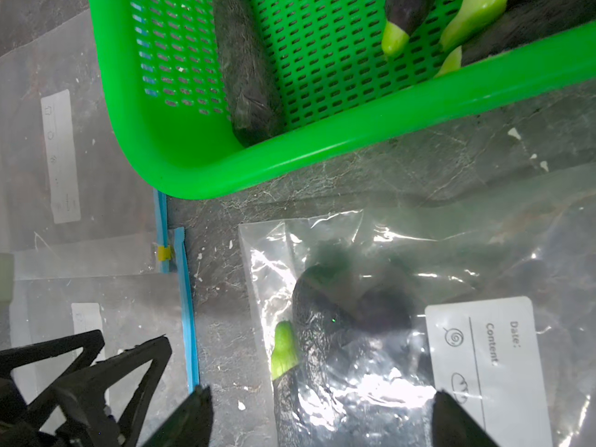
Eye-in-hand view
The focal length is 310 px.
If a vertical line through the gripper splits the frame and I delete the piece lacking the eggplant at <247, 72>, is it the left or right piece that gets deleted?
Right.
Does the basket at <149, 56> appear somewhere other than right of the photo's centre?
Yes.
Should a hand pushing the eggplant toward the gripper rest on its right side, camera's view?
No.
